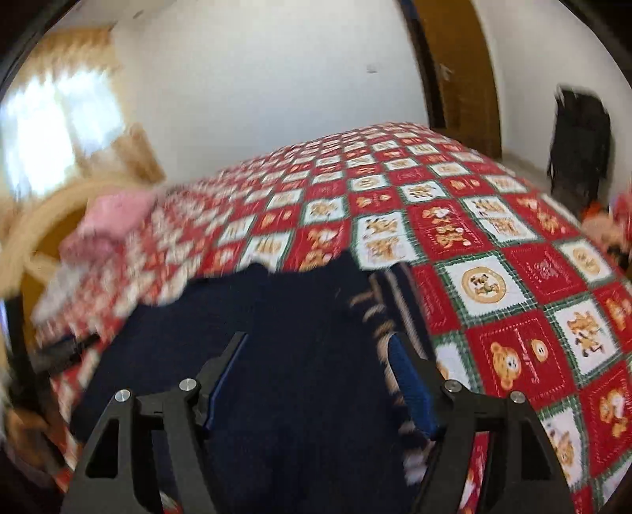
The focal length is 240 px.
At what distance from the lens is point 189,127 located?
5.493 feet

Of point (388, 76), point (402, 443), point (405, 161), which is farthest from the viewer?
point (388, 76)

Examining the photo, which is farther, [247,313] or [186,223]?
[186,223]

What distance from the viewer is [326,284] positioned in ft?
0.850

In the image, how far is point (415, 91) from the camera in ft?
5.286

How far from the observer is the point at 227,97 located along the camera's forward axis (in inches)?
62.65

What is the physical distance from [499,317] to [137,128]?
237.5 centimetres

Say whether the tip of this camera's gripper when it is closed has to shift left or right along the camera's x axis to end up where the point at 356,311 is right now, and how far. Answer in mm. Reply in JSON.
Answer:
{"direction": "right", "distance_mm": 32}

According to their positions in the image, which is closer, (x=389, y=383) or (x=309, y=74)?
(x=389, y=383)

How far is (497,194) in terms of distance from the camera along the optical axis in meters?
0.334

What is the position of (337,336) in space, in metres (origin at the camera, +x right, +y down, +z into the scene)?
(0.017, 0.056, 0.205)

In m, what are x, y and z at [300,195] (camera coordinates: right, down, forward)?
(-0.039, -0.172, 0.526)

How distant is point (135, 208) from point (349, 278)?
1347 mm

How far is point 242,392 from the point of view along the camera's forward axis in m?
0.185

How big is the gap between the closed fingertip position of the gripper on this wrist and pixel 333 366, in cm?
6.7

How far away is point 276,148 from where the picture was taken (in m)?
1.913

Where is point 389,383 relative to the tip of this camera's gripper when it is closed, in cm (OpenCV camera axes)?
(4.9, 4.1, 2.2)

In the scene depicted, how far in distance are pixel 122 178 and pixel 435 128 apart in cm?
265.4

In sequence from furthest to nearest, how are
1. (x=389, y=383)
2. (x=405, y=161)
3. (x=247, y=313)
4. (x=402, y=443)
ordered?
1. (x=405, y=161)
2. (x=247, y=313)
3. (x=389, y=383)
4. (x=402, y=443)

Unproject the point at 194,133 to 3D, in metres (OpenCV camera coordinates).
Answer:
(-1.116, -1.243, 1.721)

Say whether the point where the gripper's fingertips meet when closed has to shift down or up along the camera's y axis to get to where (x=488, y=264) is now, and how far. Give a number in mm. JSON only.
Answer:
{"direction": "up", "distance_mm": 46}

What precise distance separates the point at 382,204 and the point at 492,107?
217.0cm

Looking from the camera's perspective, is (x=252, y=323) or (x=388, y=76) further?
(x=388, y=76)

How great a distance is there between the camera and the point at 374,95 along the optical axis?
5.478 ft

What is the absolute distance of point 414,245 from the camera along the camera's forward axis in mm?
300

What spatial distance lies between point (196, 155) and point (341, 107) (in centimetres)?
136.1

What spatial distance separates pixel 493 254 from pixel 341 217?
256 mm
